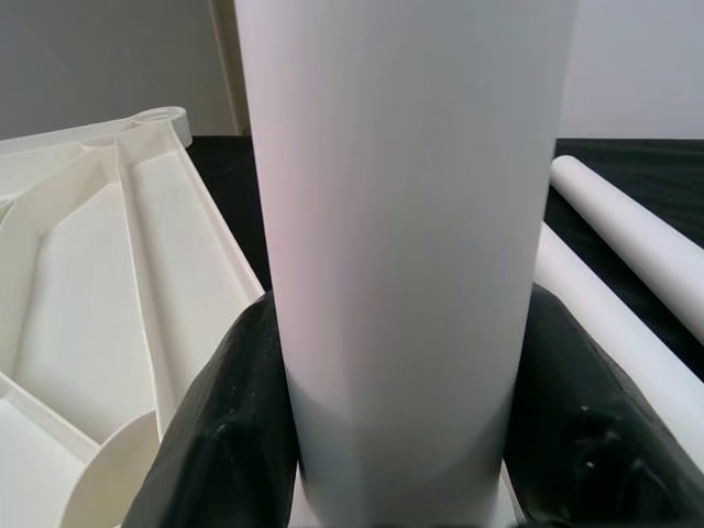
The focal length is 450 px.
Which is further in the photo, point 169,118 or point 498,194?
point 169,118

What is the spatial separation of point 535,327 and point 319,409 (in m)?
0.034

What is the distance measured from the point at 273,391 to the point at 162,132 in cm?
45.5

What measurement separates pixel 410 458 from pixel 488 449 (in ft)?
0.041

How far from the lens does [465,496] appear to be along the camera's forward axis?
0.067m

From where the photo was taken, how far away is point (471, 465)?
65 mm

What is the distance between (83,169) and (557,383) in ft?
1.388

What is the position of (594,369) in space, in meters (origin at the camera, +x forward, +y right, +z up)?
(0.059, 0.032, -0.015)

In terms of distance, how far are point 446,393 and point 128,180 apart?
416mm

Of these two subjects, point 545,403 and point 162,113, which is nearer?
point 545,403

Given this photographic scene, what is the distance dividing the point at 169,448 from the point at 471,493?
1.75 inches

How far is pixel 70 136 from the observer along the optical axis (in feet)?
1.376

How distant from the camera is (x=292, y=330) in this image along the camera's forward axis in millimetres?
61

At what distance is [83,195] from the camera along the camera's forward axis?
0.383 meters

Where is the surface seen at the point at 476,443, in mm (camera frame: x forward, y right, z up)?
(63, 18, -26)

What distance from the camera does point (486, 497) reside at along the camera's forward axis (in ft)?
0.230

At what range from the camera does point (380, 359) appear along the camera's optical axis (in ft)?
0.184

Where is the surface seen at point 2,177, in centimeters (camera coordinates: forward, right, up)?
(38.0, -29.9, 7.0)

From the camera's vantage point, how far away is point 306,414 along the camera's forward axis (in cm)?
6.5

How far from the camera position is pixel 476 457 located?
6.4 cm

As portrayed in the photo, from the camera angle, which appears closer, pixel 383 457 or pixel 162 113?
pixel 383 457
